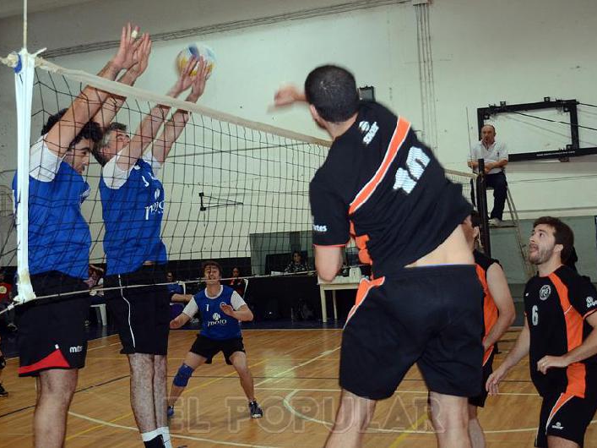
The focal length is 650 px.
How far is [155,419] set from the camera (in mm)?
3836

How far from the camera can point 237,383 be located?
8055 millimetres

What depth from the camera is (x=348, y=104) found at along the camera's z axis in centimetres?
250

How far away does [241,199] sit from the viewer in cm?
1540

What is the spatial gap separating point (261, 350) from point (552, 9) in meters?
9.29

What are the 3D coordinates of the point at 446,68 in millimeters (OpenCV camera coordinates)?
(3253, -3410, 14305)

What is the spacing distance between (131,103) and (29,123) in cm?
1229

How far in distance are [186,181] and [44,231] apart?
502 inches

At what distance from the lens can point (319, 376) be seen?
812 centimetres

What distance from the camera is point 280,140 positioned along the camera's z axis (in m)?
15.0

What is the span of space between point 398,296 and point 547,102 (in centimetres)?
1222

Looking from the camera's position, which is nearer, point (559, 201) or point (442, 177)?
point (442, 177)

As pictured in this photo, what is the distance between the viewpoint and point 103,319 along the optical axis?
16063 mm

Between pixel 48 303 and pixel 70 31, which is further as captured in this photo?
pixel 70 31

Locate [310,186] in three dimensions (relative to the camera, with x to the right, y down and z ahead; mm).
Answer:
(45, -144, 2488)

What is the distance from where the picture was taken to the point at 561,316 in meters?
3.51

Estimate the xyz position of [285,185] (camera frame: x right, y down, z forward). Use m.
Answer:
(-0.28, -0.86, 14.67)

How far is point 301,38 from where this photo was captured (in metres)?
15.5

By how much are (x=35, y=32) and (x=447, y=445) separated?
18505 mm

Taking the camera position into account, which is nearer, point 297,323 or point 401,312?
point 401,312

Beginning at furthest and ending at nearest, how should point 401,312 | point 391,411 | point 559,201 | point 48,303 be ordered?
1. point 559,201
2. point 391,411
3. point 48,303
4. point 401,312

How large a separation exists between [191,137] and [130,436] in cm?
1105

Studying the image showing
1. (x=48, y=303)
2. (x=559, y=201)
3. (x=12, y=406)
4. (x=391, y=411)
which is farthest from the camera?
(x=559, y=201)
